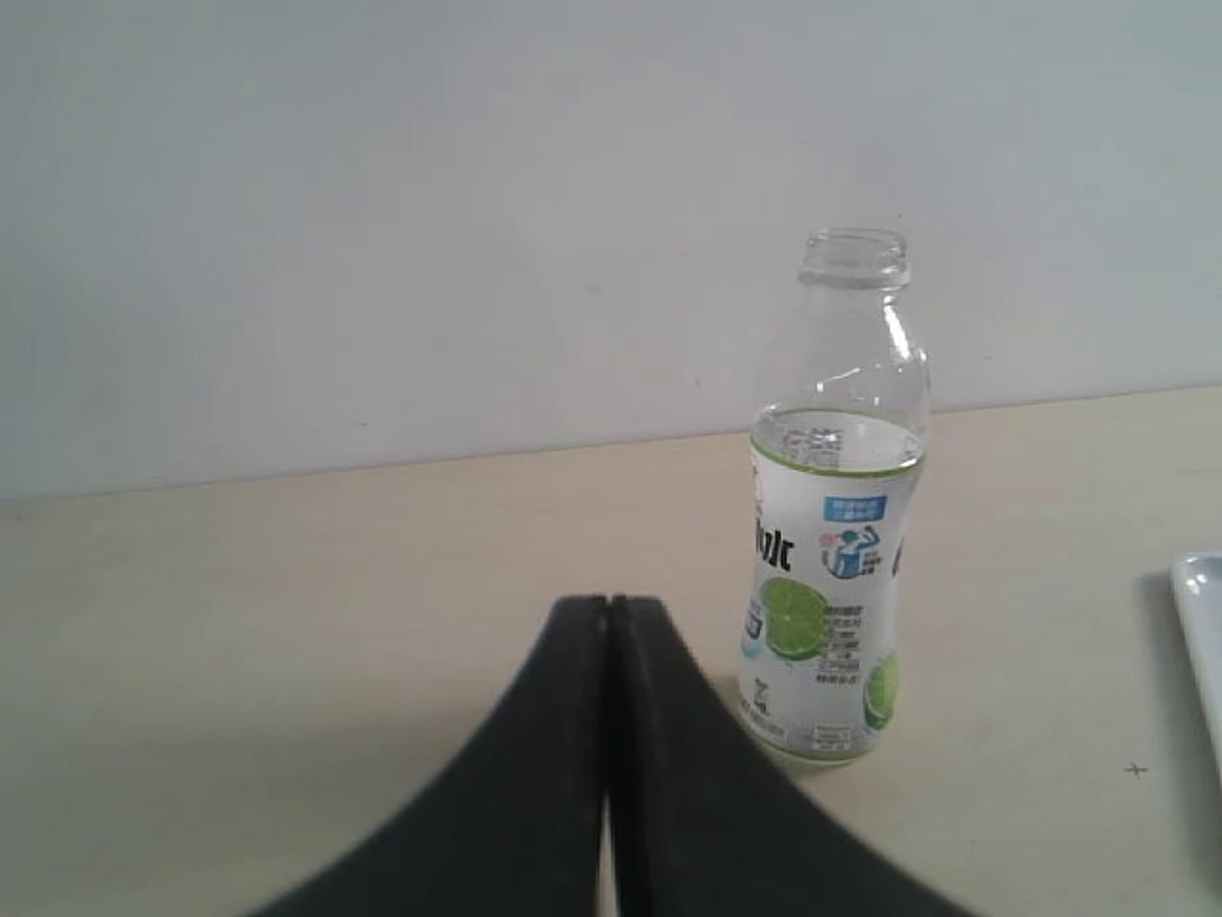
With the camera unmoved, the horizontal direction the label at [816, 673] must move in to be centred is left.
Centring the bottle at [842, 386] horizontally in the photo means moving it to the left.
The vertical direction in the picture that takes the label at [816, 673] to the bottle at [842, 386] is up.
